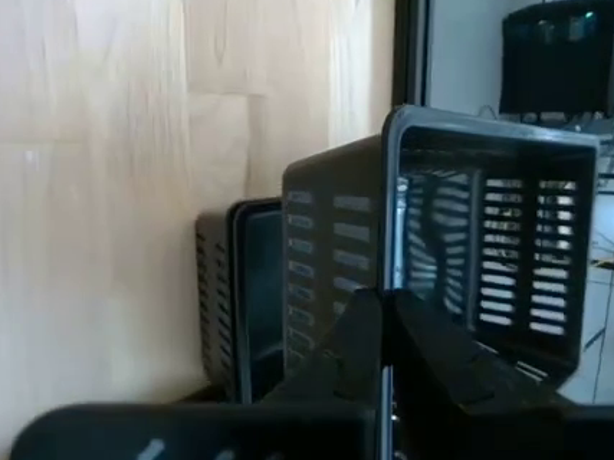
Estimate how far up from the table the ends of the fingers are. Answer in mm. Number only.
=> 143
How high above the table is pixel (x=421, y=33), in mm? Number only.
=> 16
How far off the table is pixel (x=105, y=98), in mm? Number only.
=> 0
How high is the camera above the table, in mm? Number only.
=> 207
